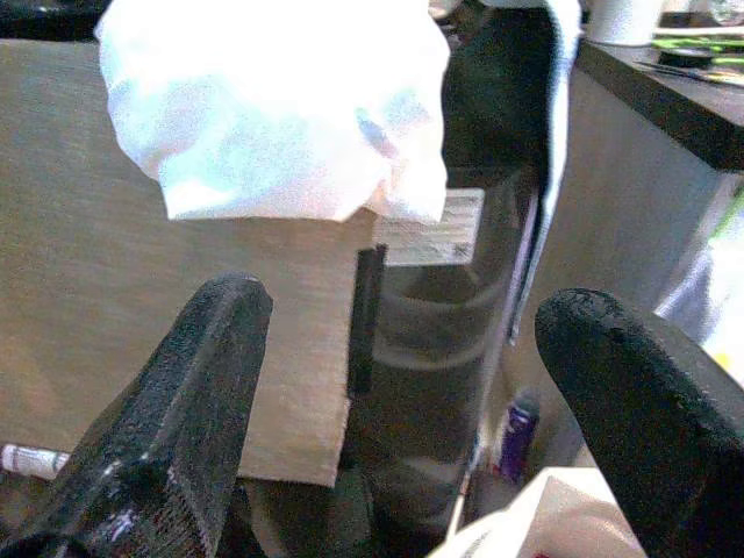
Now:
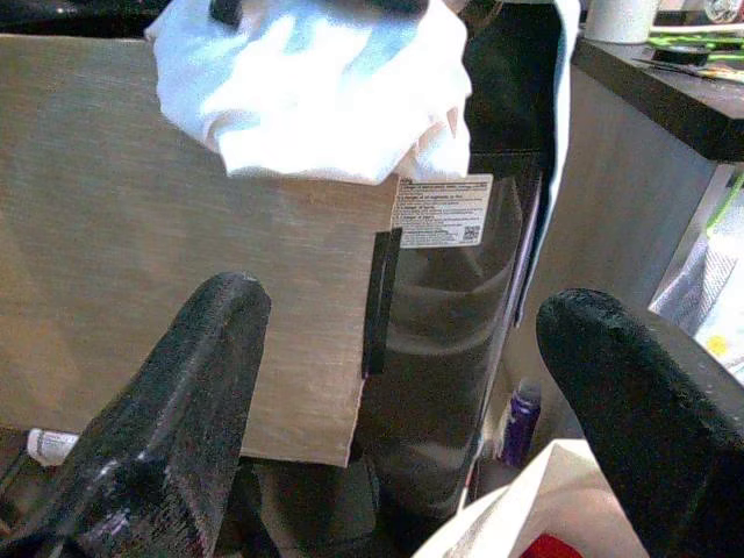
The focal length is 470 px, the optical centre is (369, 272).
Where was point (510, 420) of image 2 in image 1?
[508, 429]
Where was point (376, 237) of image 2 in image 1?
[358, 255]
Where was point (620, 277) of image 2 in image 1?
[620, 286]
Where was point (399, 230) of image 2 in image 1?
[383, 247]
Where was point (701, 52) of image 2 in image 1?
[706, 56]
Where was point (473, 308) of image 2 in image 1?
[465, 322]
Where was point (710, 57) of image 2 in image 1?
[716, 60]
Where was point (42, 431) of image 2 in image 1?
[16, 447]
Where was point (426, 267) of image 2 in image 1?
[413, 283]
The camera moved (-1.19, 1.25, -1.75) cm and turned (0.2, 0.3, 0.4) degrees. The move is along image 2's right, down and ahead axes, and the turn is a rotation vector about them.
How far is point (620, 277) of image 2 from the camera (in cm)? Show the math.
Same point in image 1: (620, 286)
Lens distortion: small
With the camera's turn undone = (620, 286) rotated by (-0.2, -0.3, -0.4) degrees = (617, 286)
Parallax in y = 286 - 277 = 9 px, too small to triangulate
Estimated depth ~ 65.6 cm
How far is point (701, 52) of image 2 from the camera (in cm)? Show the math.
Same point in image 1: (706, 56)
Lens distortion: small
With the camera's turn undone = (706, 56) rotated by (-0.2, -0.3, -0.4) degrees = (700, 56)
Parallax in y = 56 - 52 = 4 px, too small to triangulate
Estimated depth ~ 63.7 cm
